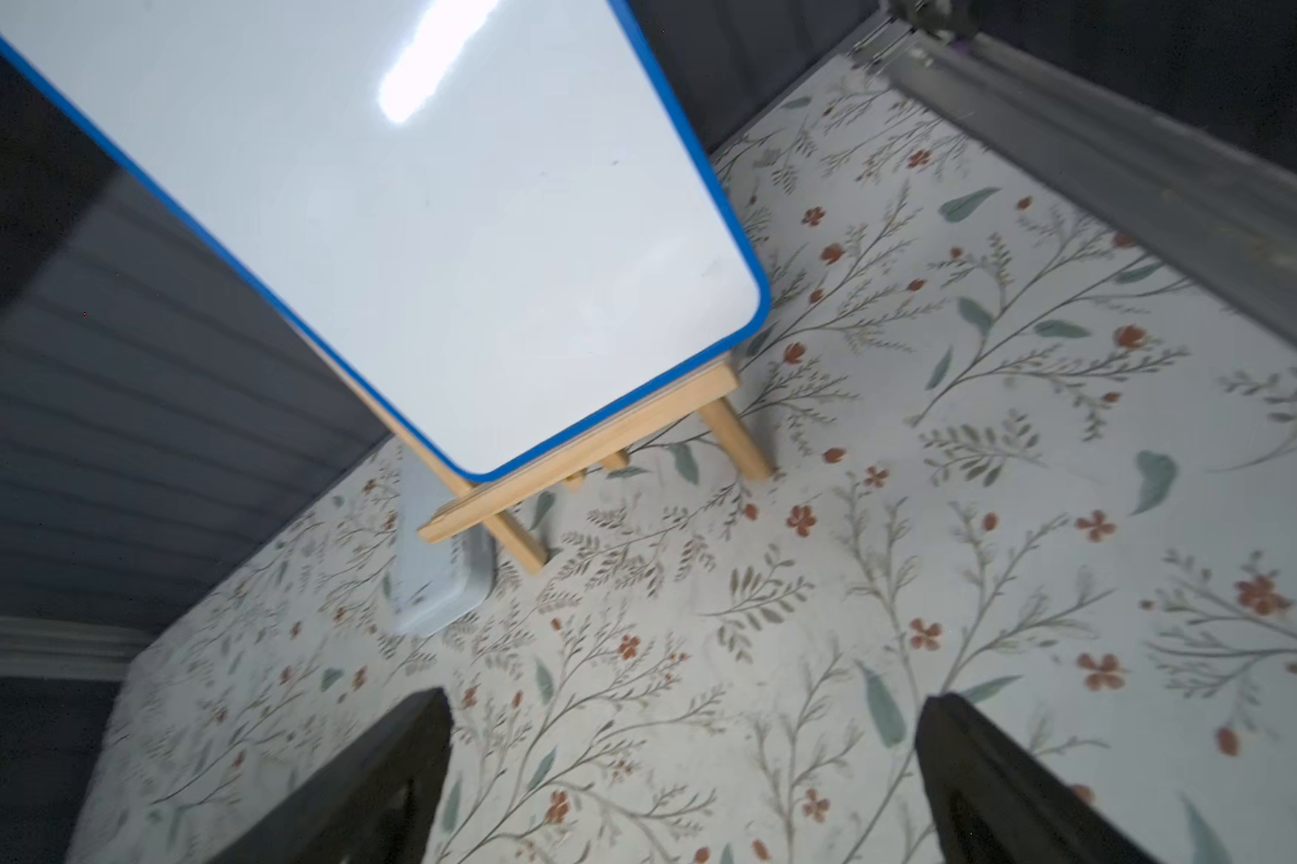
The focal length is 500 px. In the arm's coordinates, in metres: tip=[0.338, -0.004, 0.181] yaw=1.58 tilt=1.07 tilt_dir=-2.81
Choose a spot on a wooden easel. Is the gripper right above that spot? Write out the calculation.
Wooden easel: pixel (604, 441)
Where the gripper would land: (882, 735)
Gap right in the picture ≈ -0.103 m
Gap up in the picture ≈ 0.126 m
Picture right, in the arm's axes = (cos(yaw), sin(yaw)) = (cos(1.58), sin(1.58)) = (-0.009, 1.000)
Picture up, in the arm's axes = (-sin(yaw), cos(yaw)) = (-1.000, -0.009)
Move = gap right × picture right + gap up × picture up = -0.103 × (-0.009, 1.000) + 0.126 × (-1.000, -0.009) = (-0.125, -0.104) m
Goal = tip + move = (0.338, -0.004) + (-0.125, -0.104) = (0.213, -0.108) m
Distance to move = √((-0.125)² + (-0.104)²) = 0.163 m
Lined up (within 0.02 m)? 0.163 ≥ 0.02, so no
